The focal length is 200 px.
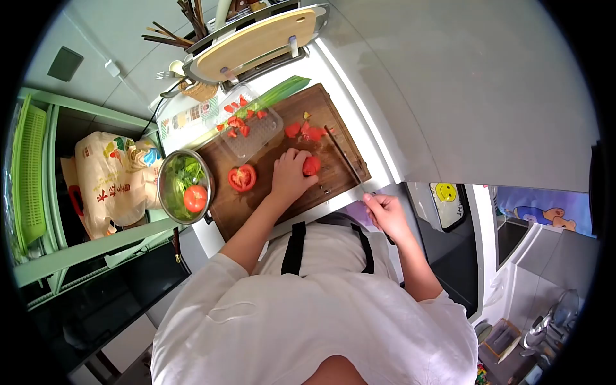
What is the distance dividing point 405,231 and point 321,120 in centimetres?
33.4

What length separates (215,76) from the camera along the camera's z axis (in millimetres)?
384

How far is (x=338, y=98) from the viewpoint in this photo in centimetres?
48.8

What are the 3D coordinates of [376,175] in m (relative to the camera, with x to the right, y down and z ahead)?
(0.192, -0.041, 0.500)

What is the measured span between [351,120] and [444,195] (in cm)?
55.8

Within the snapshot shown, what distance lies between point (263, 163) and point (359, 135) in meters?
0.265

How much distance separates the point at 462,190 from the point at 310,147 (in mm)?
618

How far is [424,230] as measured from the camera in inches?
44.04

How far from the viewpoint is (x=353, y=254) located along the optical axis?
0.353 meters

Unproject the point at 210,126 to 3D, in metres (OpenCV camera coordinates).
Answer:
(-0.262, -0.181, 0.489)

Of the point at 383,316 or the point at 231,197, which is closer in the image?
the point at 383,316

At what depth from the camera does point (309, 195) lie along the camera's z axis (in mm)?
500

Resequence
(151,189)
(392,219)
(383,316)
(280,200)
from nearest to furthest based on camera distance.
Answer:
(383,316) → (392,219) → (280,200) → (151,189)

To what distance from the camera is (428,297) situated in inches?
11.97

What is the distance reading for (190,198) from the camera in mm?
451

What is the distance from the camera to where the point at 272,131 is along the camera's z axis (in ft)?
1.618

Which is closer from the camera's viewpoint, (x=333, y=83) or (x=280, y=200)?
(x=280, y=200)

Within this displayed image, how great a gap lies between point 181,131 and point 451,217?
3.500 ft

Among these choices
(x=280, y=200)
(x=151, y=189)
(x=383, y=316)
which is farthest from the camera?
(x=151, y=189)

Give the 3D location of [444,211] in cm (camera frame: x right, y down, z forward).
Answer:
(61.8, 9.2, 71.2)

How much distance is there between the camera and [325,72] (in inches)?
19.32

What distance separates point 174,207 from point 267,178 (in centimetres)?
32.3

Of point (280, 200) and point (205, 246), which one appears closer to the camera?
point (280, 200)
